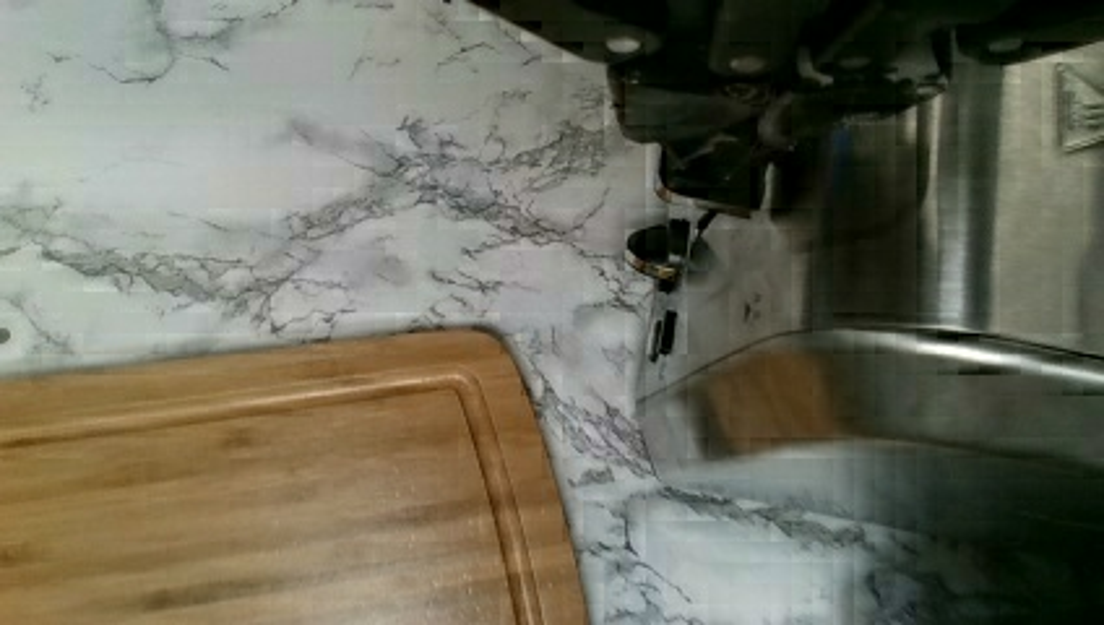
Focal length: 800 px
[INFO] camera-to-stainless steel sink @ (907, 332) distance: 16.5 centimetres
